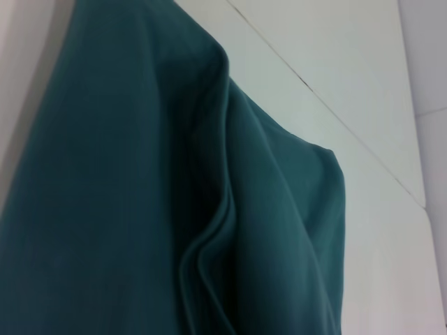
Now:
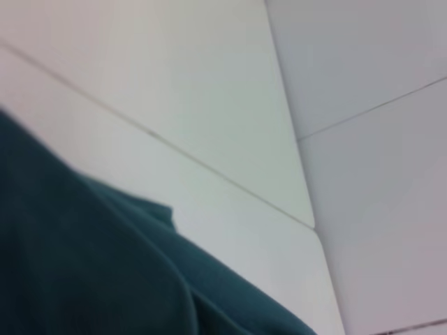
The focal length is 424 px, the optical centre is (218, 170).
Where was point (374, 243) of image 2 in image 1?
out of view
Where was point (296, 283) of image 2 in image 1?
[407, 255]
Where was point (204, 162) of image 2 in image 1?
[340, 117]
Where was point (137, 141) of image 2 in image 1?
[292, 84]
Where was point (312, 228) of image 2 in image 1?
[423, 207]
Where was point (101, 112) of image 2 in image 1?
[268, 51]
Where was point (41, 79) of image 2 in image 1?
[228, 10]
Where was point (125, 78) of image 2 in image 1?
[285, 22]
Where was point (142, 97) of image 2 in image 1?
[297, 43]
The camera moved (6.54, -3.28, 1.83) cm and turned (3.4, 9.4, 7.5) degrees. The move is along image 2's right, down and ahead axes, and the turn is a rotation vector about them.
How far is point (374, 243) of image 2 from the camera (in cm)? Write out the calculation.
Match in image 1: out of view, so can't triangulate
Depth by eye ≈ 74.1 cm
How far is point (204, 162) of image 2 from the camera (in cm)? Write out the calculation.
Match in image 1: (340, 117)
Lens distortion: small
Corrected for the turn = (340, 117) rotated by (-3.4, -9.4, -7.5) degrees = (261, 133)
Parallax in x = 261 - 204 = 57 px
Pixels from centre = 261 - 218 = 43 px
Depth = (focal length · move right - pixels from centre · move ahead) / parallax = (424 · 6.54 - 43 · 1.83) / 57 = (2772.96 - 78.69) / 57 = 2694.27 / 57 = 47.3 cm
